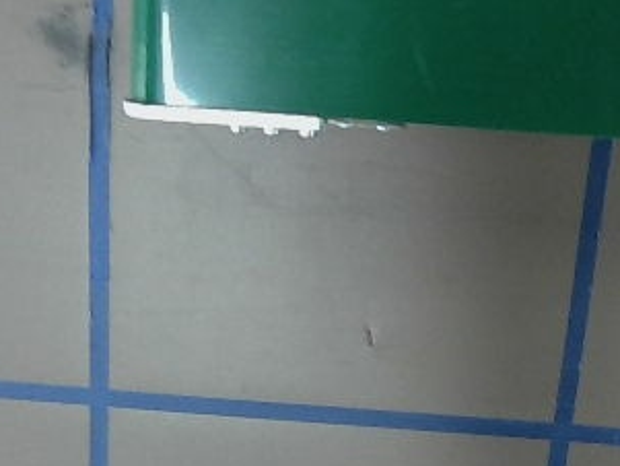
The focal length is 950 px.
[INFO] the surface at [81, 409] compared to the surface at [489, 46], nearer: surface at [489, 46]
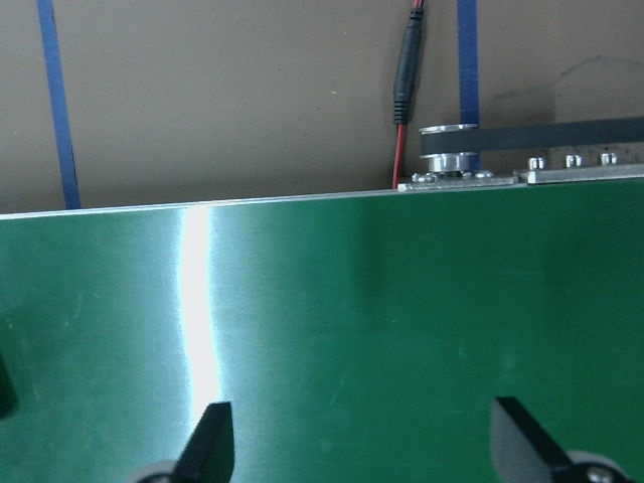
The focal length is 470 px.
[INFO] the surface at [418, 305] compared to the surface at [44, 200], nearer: surface at [418, 305]
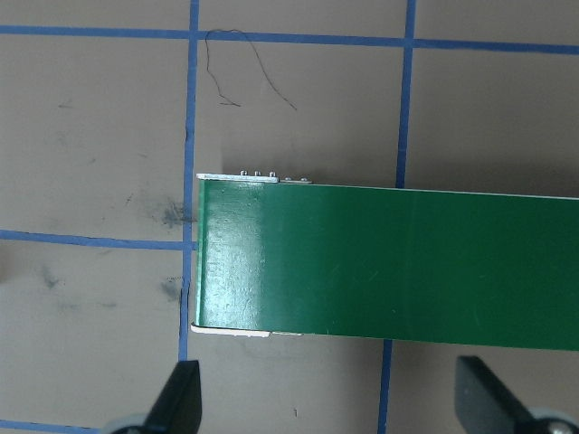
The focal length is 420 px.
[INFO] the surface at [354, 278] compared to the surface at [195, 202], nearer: surface at [354, 278]
